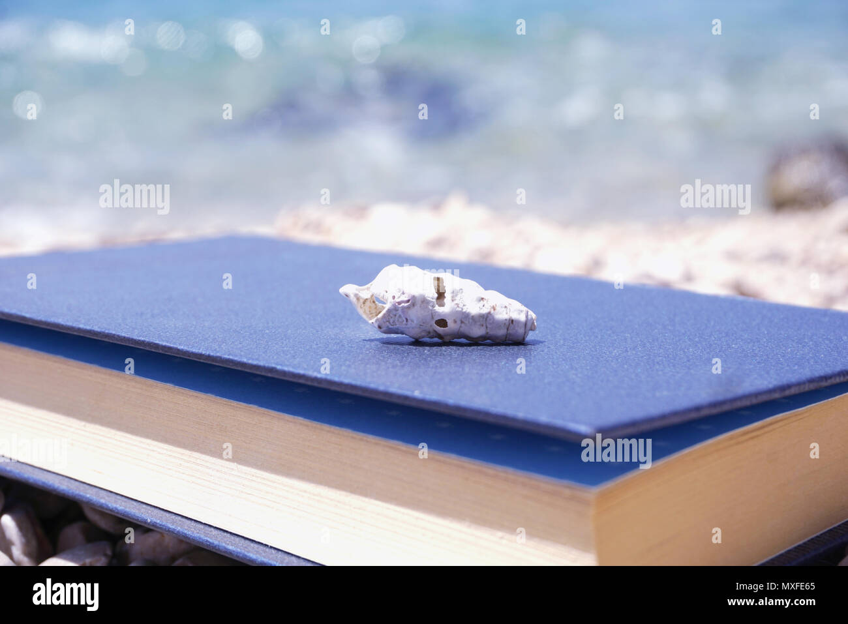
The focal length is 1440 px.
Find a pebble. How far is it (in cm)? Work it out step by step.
Position in the image: (83, 555)
Edge pixels: (42, 562), (111, 551)
Span in pixels = √((111 − 42)² + (562 − 551)²) = 70 px
Real span ≈ 1.7 cm
Distance = focal length × real span / span in pixels = 1440 × 1.7 / 70 = 35.0 cm
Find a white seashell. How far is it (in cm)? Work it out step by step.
Position in the image: (438, 307)
Edge pixels: (338, 290), (535, 324)
Span in pixels = √((535 − 338)² + (324 − 290)²) = 200 px
Real span ≈ 4.4 cm
Distance = focal length × real span / span in pixels = 1440 × 4.4 / 200 = 31.7 cm
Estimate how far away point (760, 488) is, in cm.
30.8
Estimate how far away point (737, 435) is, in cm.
29.9
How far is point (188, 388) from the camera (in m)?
0.329
